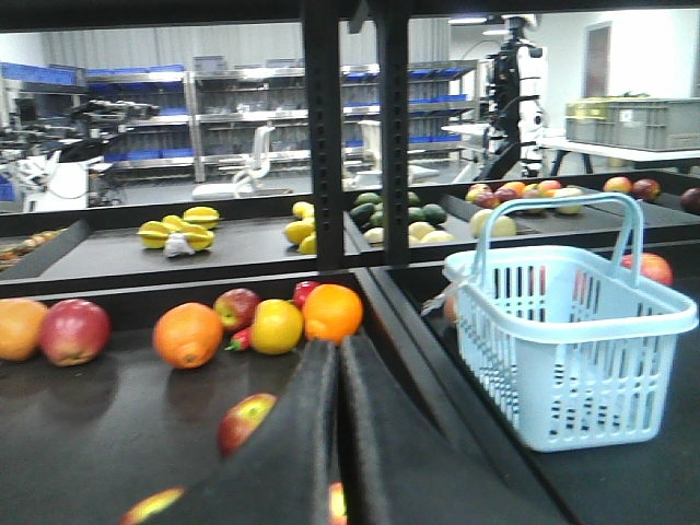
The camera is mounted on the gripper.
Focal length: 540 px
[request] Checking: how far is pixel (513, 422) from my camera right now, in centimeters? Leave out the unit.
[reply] 57.8
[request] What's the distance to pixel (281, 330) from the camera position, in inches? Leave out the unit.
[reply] 30.7
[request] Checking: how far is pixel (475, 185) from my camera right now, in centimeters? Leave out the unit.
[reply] 175.4
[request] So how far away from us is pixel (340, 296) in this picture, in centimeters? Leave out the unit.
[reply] 81.8
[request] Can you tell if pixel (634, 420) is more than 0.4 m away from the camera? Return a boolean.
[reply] True
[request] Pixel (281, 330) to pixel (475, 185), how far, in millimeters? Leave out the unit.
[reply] 1151
